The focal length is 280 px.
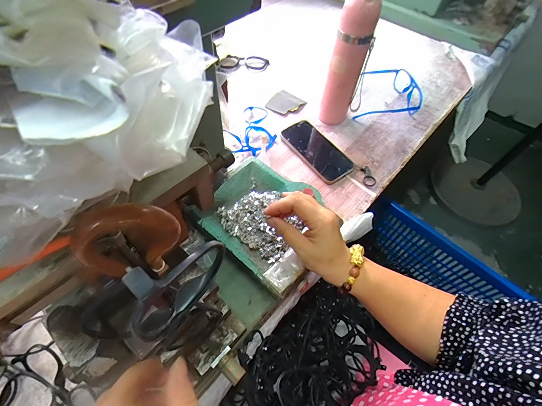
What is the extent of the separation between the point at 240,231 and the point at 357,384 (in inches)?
11.57

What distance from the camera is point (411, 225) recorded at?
92.5cm

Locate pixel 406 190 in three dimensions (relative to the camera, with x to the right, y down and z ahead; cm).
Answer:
(73.8, -6.9, 150.6)

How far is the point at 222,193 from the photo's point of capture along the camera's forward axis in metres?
0.42

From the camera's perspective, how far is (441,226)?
1.42m

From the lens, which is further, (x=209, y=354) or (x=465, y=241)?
(x=465, y=241)

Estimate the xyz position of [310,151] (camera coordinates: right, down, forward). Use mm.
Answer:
(82, -106, 569)

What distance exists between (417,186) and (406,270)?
603 millimetres

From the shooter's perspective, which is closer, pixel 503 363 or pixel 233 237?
pixel 503 363

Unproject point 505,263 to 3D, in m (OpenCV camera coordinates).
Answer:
(1.086, 0.282, 1.287)

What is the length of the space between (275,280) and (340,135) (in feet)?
1.26

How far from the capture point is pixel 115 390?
0.18m

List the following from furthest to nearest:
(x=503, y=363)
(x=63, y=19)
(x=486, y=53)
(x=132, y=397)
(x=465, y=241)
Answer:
(x=465, y=241) → (x=486, y=53) → (x=503, y=363) → (x=132, y=397) → (x=63, y=19)

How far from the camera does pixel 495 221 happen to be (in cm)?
140.6

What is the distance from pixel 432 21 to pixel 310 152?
66.8cm

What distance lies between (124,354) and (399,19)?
117.5 centimetres

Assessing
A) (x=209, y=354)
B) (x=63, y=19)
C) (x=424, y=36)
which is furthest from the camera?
(x=424, y=36)

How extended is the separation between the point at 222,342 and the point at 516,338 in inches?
11.95

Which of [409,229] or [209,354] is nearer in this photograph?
[209,354]

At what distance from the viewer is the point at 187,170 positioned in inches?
6.44

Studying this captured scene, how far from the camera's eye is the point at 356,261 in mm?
343

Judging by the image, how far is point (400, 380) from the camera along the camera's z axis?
0.35 meters

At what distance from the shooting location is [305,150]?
563 millimetres
